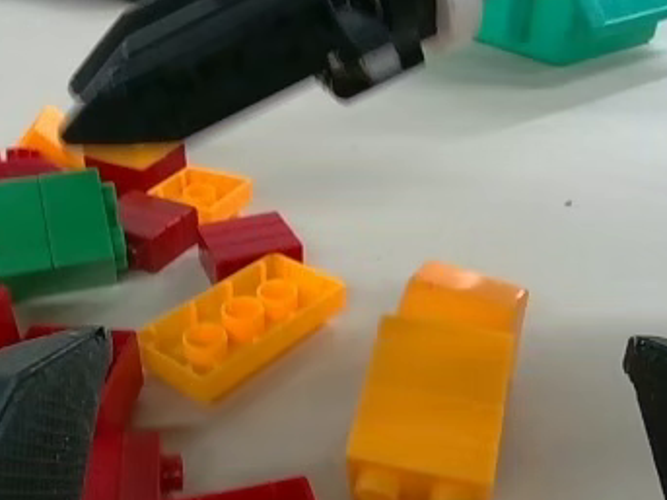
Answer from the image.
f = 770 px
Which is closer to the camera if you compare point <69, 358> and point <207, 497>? point <69, 358>
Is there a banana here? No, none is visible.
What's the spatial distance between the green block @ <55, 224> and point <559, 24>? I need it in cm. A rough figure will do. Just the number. 35
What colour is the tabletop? White or light grey
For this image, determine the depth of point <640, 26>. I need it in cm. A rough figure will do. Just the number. 48
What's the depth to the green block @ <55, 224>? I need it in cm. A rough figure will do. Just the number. 25
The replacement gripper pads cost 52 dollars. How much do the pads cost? 52 dollars
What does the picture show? Red, green and yellow-orange toy bricks lie on a pale surface, with black gripper parts in view and a teal object at the top right.
